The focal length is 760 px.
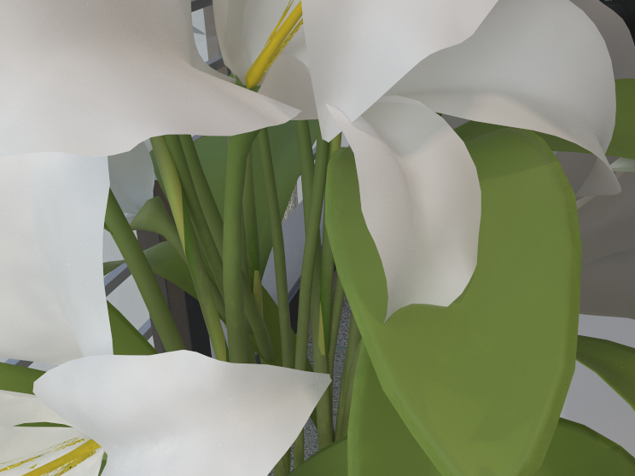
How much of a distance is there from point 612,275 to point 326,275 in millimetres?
131

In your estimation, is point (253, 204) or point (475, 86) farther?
point (253, 204)

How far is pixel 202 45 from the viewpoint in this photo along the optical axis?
2101mm

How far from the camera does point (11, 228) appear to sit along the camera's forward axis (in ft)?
0.67

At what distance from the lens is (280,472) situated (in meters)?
0.38

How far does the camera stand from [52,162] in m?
0.19

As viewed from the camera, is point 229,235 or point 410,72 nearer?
point 410,72

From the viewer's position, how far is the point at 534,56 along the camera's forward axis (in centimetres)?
20

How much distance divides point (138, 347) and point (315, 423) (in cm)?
12

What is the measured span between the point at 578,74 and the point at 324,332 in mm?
212

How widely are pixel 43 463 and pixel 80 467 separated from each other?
0.02m

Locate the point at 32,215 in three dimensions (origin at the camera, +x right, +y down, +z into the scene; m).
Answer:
(-0.07, -0.01, 0.20)

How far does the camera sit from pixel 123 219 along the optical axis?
0.95 feet

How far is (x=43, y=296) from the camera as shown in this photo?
220 millimetres

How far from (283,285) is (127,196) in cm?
10

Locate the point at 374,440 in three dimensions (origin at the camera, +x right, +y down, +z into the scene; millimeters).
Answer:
(15, 55, 206)

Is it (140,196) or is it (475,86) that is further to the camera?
(140,196)

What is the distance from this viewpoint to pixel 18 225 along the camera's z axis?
0.21m

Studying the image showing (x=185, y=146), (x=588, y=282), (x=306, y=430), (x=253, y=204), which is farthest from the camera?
(x=306, y=430)

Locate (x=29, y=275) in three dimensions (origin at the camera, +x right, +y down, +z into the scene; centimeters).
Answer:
(-8, 1, 21)

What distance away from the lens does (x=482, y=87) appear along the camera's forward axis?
0.65ft

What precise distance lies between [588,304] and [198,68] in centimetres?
21

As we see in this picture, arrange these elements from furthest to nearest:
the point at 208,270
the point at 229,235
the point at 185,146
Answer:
the point at 208,270 > the point at 185,146 > the point at 229,235
